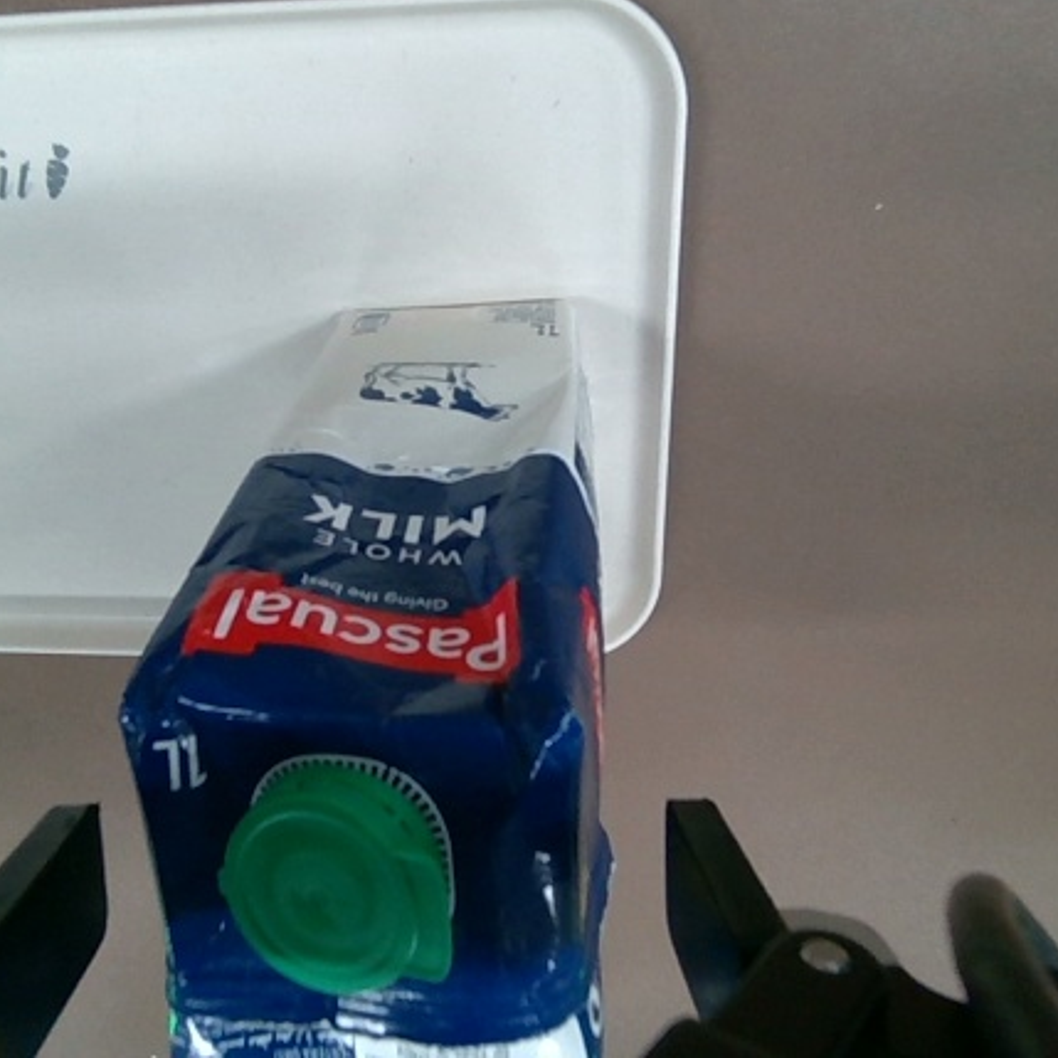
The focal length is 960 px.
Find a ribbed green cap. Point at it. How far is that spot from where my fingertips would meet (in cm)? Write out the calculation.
Where the fingertips would meet: at (384, 817), depth ≈ 16.4 cm
Ribbed green cap: at (334, 866), depth ≈ 12.8 cm
Ahead = object depth - fingertip depth = 12.8 - 16.4 = -3.6 cm
Right of the fingertips ≈ -0.4 cm
Down from the fingertips ≈ -0.6 cm
Total distance = √(ahead² + right² + down²) = √((-3.6)² + (-0.4)² + (-0.6)²) = 3.7 cm
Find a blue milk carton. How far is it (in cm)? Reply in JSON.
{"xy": [361, 701], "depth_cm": 14.0}
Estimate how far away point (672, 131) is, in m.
0.278
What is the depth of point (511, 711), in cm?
13.7
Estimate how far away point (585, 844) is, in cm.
14.6
